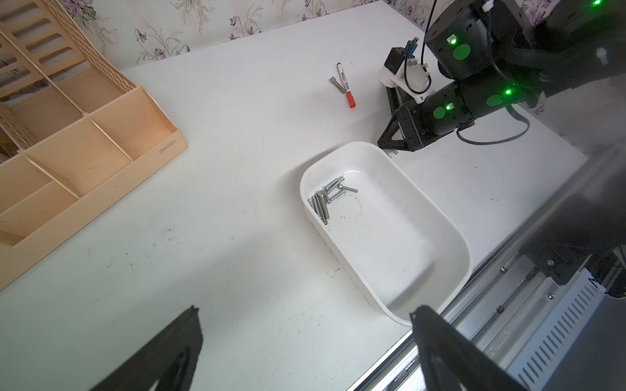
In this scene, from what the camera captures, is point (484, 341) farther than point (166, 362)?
Yes

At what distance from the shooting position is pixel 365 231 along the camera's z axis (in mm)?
365

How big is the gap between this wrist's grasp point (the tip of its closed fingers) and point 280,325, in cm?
23.8

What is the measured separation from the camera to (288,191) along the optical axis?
1.269 ft

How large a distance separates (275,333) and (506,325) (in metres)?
0.33

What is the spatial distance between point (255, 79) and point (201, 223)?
33.6 cm

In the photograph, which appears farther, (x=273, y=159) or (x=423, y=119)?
(x=273, y=159)

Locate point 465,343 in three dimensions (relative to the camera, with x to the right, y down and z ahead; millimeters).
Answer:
(51, 46, 71)

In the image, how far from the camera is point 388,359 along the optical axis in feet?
0.95

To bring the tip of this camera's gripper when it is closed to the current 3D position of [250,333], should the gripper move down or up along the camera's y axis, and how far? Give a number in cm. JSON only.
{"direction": "down", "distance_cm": 12.5}

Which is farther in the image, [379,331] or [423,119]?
[423,119]

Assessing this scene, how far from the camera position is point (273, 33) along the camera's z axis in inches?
23.62

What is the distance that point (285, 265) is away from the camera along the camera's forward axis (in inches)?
13.09

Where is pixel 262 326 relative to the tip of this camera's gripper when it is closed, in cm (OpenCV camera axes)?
(-6.4, 11.9, 20.0)

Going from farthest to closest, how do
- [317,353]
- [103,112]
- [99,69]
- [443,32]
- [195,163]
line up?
[99,69], [195,163], [103,112], [317,353], [443,32]

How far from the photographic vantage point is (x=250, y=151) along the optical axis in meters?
0.42

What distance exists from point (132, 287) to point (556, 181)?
30.58 inches

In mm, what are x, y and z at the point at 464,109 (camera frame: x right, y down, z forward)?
(200, -101, 283)

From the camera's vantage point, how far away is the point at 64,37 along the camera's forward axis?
1.379 ft

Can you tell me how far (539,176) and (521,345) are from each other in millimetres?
323

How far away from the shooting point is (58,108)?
42.2 centimetres

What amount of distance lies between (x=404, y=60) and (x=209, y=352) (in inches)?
18.48

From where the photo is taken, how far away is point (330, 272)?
333 mm

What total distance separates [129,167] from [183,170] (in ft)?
0.24

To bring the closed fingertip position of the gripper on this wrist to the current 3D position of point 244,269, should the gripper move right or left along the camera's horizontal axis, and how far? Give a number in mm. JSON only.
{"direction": "left", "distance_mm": 97}

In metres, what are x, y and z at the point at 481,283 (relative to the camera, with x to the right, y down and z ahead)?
(0.270, 0.134, 0.344)

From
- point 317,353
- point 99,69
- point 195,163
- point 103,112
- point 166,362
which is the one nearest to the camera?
point 166,362
